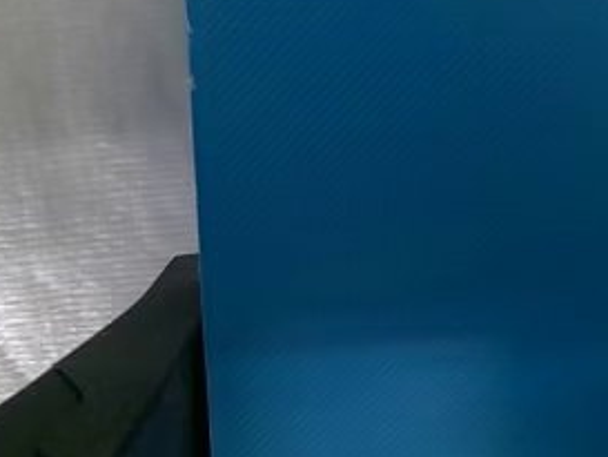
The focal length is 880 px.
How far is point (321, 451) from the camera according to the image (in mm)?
83

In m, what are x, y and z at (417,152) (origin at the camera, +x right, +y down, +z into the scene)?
(0.010, -0.006, 0.073)

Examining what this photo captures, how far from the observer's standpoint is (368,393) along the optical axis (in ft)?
0.27

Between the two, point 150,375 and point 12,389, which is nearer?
point 150,375

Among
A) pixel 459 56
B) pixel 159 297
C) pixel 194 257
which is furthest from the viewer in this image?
pixel 194 257

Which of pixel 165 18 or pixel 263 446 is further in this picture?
pixel 165 18

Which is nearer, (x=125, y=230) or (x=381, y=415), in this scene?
(x=381, y=415)

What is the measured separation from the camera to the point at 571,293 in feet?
0.26

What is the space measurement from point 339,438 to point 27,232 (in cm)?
5.8

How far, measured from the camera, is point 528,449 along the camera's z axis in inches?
3.28

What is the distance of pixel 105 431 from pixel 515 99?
41mm

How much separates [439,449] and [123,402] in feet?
0.10

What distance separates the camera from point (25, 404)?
0.226 feet

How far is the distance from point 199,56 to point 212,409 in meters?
0.03

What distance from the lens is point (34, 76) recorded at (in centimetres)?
11.2

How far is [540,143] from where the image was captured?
0.07m

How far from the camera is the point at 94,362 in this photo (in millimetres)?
76

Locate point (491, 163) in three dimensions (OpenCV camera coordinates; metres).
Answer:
(0.016, -0.006, 0.074)

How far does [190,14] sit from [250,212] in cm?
1.8

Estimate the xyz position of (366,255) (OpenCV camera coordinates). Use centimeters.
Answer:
(0.5, 0.2, 7.7)

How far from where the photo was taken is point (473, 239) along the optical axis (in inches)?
3.00

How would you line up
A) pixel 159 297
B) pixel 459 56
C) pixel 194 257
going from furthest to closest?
1. pixel 194 257
2. pixel 159 297
3. pixel 459 56

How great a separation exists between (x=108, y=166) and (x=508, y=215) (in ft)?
0.20
